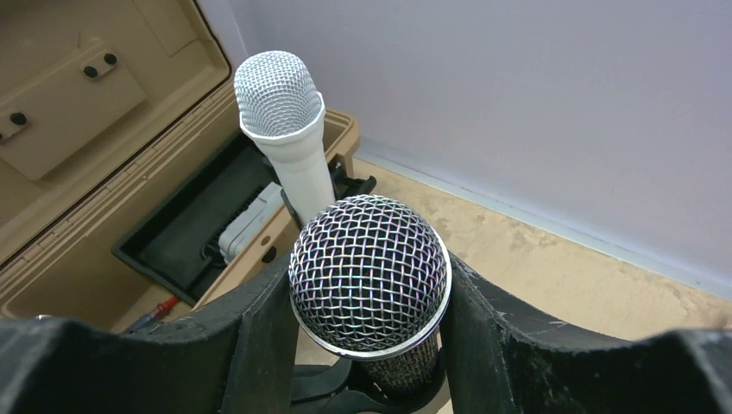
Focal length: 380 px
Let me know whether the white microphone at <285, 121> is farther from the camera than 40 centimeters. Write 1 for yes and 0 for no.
0
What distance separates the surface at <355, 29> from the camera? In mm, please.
546
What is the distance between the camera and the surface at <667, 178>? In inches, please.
18.4
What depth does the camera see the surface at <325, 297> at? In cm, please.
10.4
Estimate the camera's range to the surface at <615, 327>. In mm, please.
515
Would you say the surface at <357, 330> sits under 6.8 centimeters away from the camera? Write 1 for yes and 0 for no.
0
